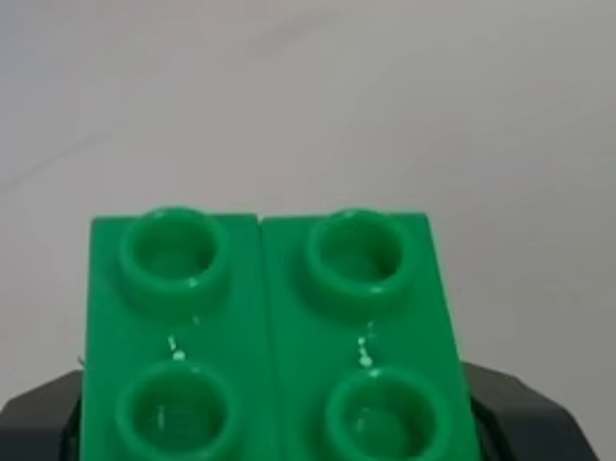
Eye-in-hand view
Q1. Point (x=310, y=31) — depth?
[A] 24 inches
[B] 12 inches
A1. [B]

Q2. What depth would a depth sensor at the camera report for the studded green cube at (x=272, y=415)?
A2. 3 inches

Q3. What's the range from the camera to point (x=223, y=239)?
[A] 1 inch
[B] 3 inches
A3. [B]

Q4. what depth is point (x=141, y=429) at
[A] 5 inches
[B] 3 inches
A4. [B]

